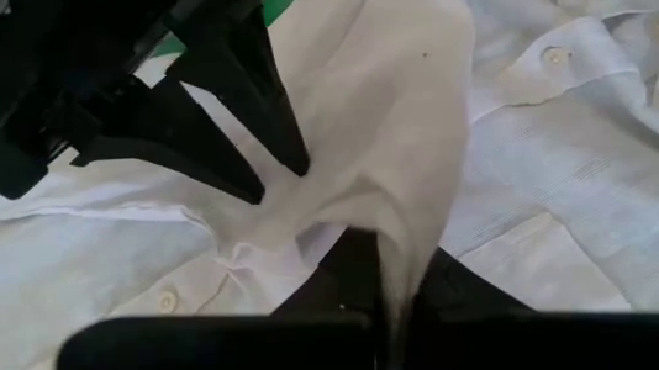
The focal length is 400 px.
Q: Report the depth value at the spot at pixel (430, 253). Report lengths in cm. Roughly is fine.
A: The camera is 8 centimeters from the spot at pixel (430, 253).
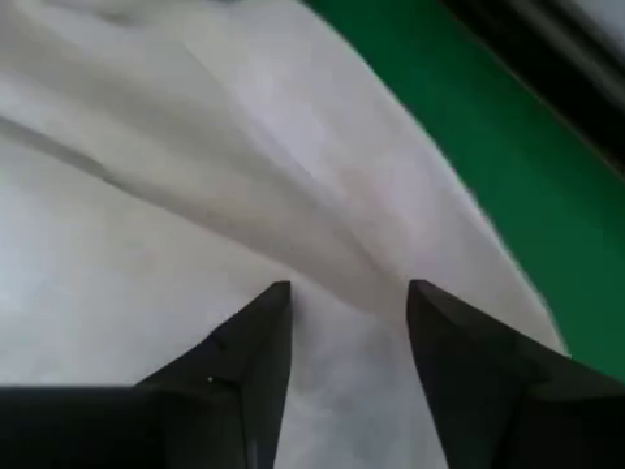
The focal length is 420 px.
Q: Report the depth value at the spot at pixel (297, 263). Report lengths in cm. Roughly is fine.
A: The camera is 11 centimeters from the spot at pixel (297, 263).
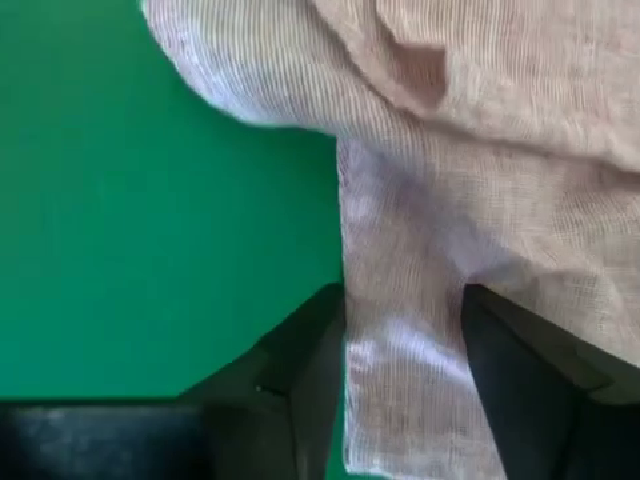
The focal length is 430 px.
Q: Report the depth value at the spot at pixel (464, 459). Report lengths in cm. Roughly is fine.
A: The camera is 10 centimeters from the spot at pixel (464, 459).
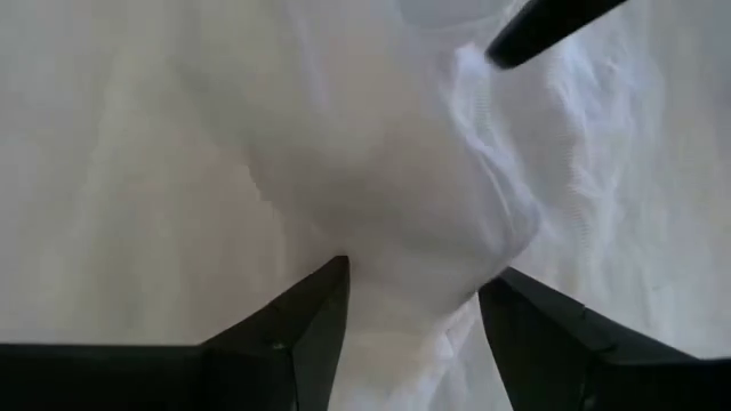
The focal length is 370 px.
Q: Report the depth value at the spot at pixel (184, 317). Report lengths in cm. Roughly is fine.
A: The camera is 12 centimeters from the spot at pixel (184, 317).
